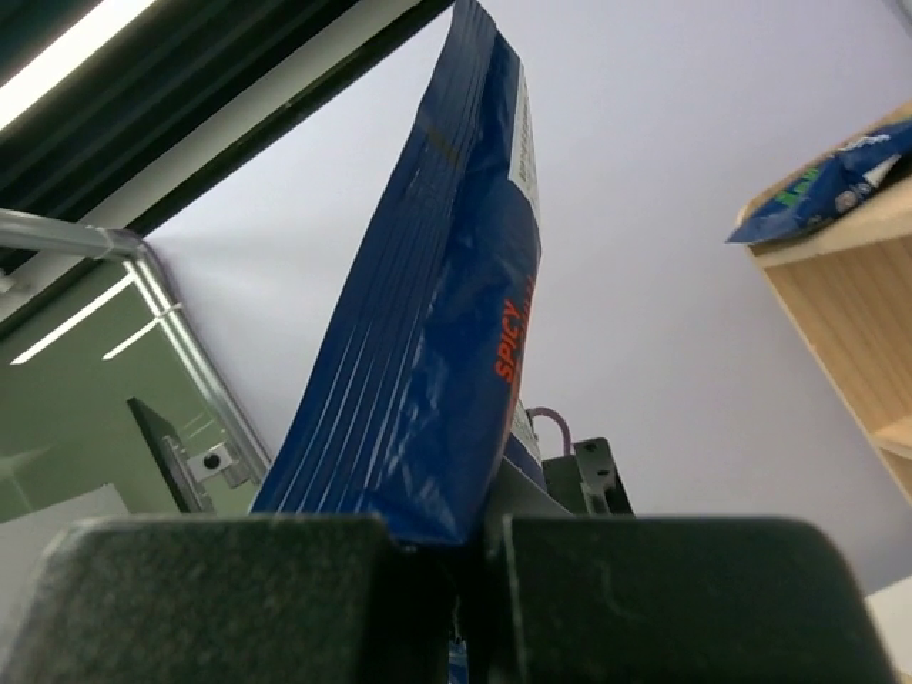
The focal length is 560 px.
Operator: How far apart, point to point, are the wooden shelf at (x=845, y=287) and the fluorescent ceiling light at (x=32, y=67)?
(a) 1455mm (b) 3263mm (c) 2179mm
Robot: (c)
